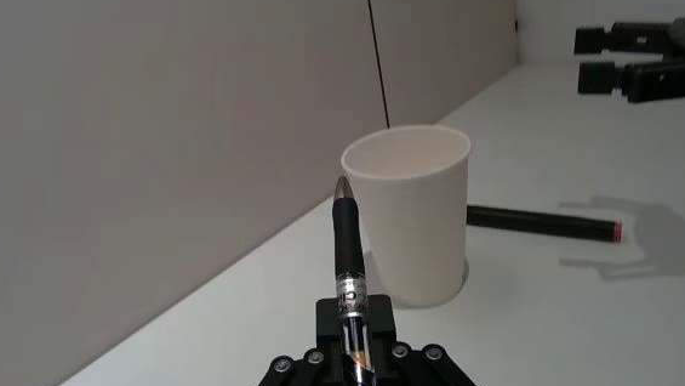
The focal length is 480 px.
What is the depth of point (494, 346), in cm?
29.9
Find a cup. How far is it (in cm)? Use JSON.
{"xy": [410, 214], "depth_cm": 29.8}
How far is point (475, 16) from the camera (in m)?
0.73
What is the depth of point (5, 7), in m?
0.28
